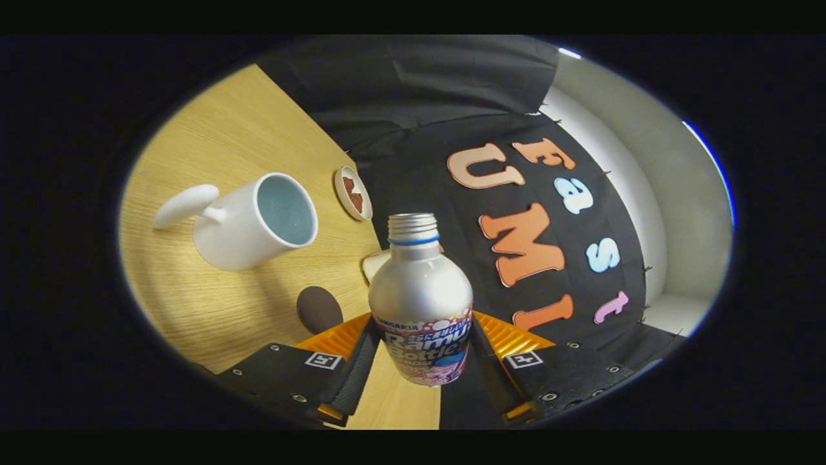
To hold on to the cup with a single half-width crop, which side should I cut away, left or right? Right.
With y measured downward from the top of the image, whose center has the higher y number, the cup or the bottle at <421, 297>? The bottle.
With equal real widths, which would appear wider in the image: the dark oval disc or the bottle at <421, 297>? The bottle.
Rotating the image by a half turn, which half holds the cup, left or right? Right.
